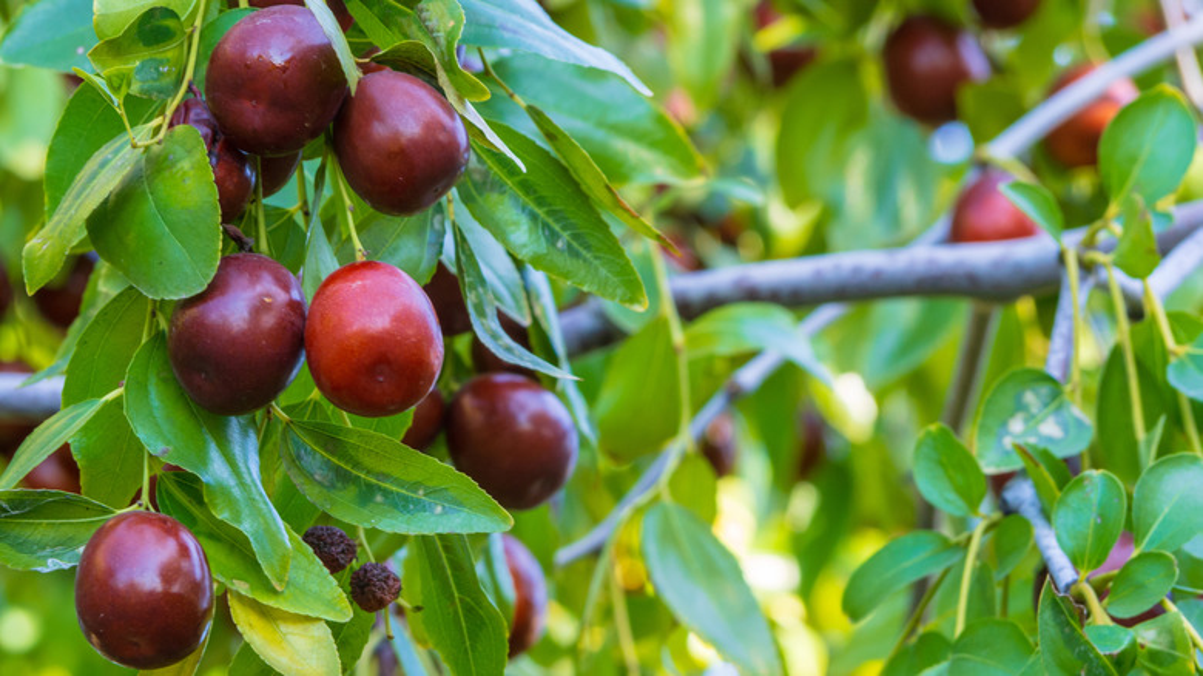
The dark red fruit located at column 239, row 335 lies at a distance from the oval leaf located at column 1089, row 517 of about 165 millimeters.
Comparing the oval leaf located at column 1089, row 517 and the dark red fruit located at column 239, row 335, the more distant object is the oval leaf.
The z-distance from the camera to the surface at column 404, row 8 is 343 millimeters.
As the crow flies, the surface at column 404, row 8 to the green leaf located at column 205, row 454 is 83 millimeters.
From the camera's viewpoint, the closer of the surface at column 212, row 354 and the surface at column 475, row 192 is the surface at column 212, row 354.
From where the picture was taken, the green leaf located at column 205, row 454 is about 327 millimeters away.
